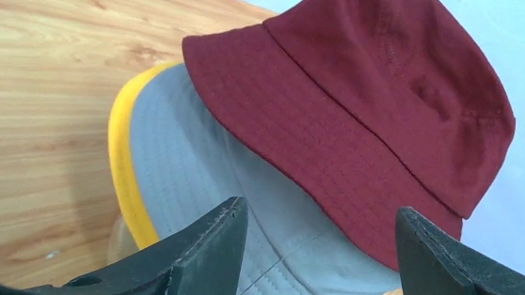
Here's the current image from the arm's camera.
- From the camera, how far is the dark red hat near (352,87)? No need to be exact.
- 22 cm.
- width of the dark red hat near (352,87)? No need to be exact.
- 17 cm.
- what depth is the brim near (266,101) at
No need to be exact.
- 22 cm.
